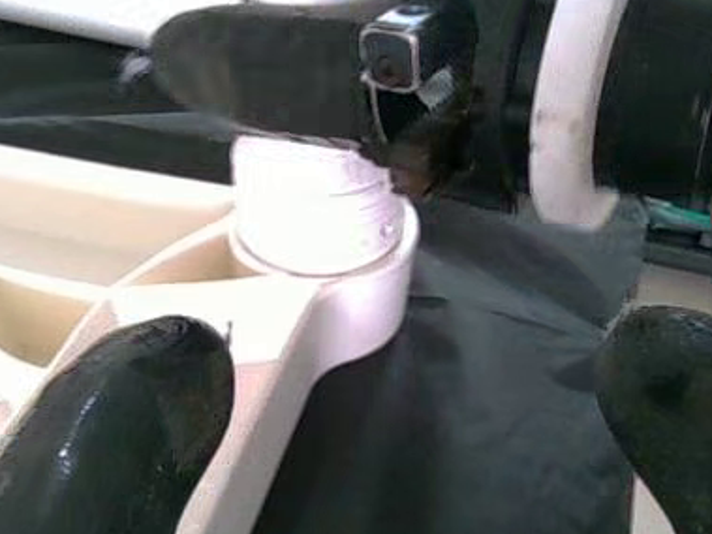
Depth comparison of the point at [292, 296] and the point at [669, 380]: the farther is the point at [292, 296].
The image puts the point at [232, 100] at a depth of 17.7cm.
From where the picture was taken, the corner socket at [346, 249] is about 25.2cm away.
